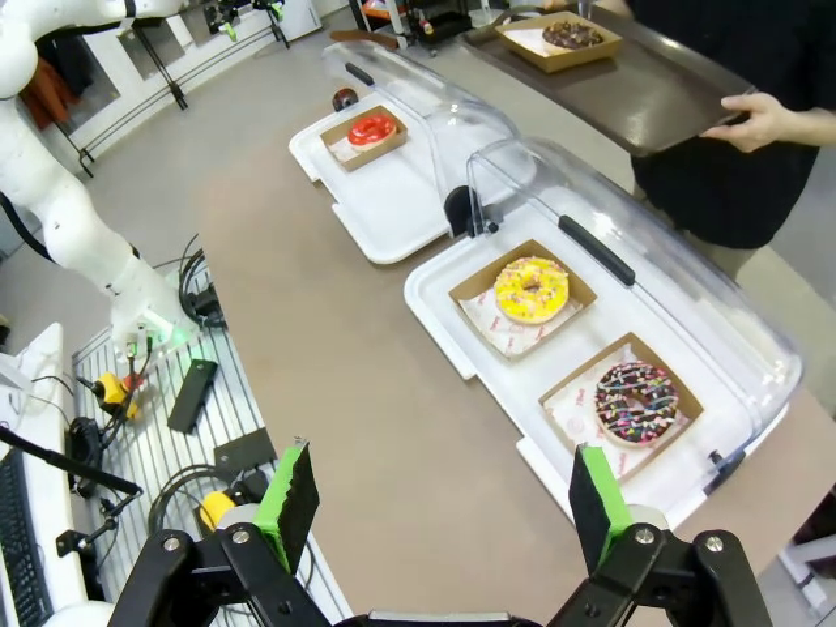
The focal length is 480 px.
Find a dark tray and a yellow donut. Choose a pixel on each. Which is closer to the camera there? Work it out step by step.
Dark tray: pixel (651, 98), depth: about 47.3 cm
Yellow donut: pixel (532, 286), depth: about 58.6 cm
Comparison: 47.3 < 58.6
Closer to the camera: dark tray
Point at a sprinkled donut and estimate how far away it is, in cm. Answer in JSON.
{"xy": [636, 399], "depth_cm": 46.9}
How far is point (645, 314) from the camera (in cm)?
55.6
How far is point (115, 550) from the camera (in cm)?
69.0
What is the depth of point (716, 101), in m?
0.449
